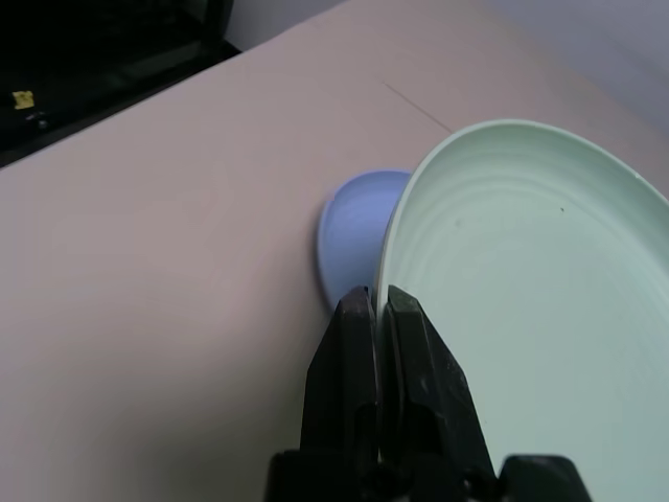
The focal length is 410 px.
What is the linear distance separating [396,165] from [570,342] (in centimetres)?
24.8

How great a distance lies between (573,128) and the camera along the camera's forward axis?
2.208 ft

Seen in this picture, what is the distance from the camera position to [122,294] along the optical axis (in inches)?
8.23

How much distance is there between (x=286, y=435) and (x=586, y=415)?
0.134 meters

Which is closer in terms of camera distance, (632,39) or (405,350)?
(405,350)

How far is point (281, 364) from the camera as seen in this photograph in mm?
225

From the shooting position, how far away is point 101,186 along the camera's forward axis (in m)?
0.239

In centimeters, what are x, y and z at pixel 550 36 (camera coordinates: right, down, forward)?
(49.2, -49.9, 93.0)

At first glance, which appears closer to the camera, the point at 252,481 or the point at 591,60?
the point at 252,481

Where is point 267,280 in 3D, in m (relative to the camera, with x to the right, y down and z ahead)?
(-0.042, 0.016, 0.252)

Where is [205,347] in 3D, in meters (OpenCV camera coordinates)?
(-0.067, 0.049, 0.212)

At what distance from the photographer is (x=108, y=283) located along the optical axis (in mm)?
209

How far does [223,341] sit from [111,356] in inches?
2.09

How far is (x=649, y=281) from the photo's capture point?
189mm

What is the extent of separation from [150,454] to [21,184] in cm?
15.9

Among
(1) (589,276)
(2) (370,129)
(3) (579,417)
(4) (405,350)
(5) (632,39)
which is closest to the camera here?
(4) (405,350)

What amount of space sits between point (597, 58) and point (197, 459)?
1126mm

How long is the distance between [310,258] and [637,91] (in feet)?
3.399

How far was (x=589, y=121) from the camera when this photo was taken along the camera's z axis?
73.1 centimetres

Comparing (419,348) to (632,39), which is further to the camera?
(632,39)

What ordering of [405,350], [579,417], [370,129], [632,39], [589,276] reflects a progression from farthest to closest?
1. [632,39]
2. [370,129]
3. [589,276]
4. [579,417]
5. [405,350]

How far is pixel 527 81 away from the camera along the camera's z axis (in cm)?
70.9

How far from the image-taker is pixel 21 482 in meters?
0.153
